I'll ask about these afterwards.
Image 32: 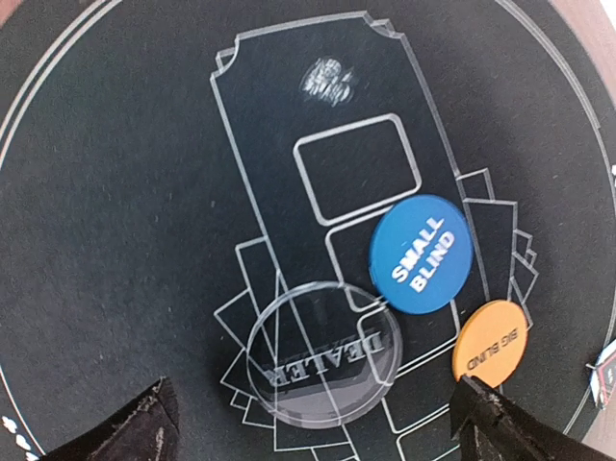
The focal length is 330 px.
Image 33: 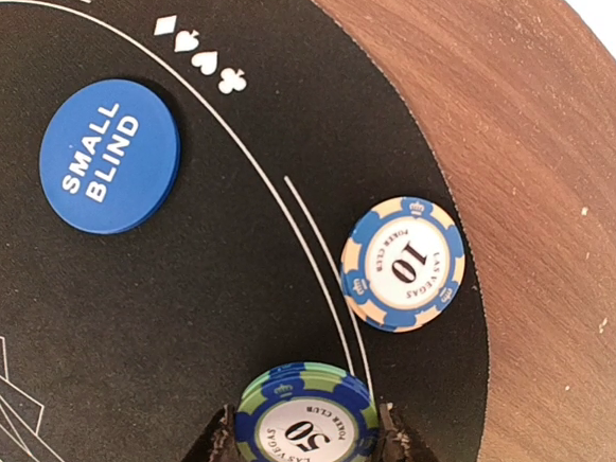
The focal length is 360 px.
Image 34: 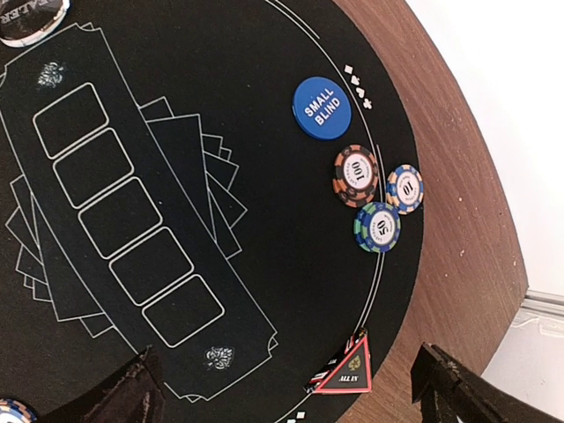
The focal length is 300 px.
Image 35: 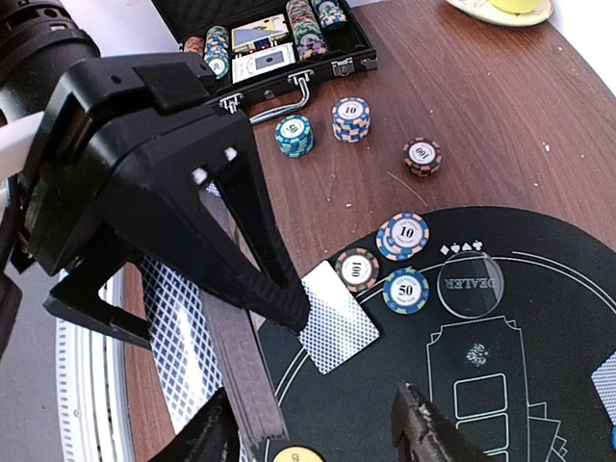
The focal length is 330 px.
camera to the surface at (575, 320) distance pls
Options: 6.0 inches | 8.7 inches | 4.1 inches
8.7 inches
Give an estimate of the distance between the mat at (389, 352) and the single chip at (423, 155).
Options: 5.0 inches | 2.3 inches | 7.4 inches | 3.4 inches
7.4 inches
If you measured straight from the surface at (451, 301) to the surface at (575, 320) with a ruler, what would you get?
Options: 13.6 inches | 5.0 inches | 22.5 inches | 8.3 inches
5.0 inches
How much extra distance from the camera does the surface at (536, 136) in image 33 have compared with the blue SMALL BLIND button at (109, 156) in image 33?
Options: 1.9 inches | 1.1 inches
1.1 inches
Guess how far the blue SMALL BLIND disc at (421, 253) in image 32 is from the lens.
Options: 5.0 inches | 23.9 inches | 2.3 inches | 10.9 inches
5.0 inches
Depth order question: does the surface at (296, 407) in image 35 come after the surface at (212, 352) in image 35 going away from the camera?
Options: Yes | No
Yes
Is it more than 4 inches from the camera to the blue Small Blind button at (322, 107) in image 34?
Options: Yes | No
Yes
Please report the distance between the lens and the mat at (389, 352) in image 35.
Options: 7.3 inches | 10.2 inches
10.2 inches
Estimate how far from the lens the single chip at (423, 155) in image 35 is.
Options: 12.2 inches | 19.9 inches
12.2 inches
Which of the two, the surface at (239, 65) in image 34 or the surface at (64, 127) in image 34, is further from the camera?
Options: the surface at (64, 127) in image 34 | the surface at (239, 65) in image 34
the surface at (239, 65) in image 34
